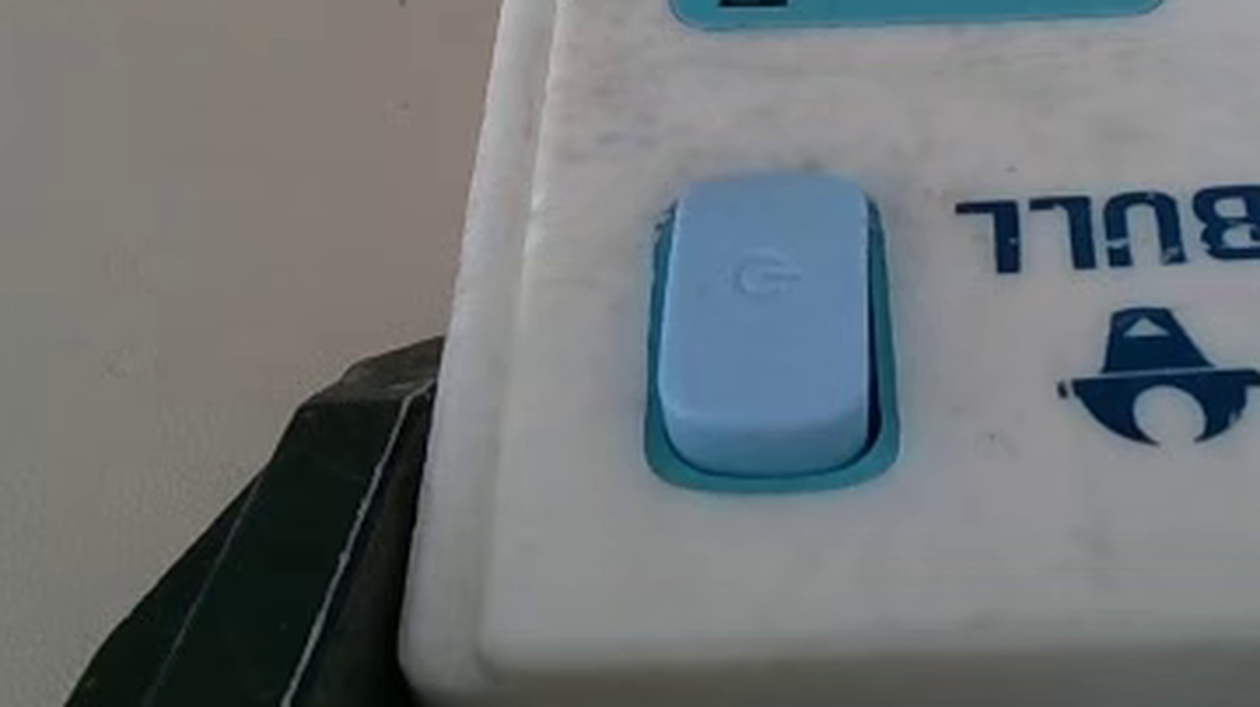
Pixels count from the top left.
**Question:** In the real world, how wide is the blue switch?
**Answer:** 0.4 inches

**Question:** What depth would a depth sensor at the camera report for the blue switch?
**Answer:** 2.6 inches

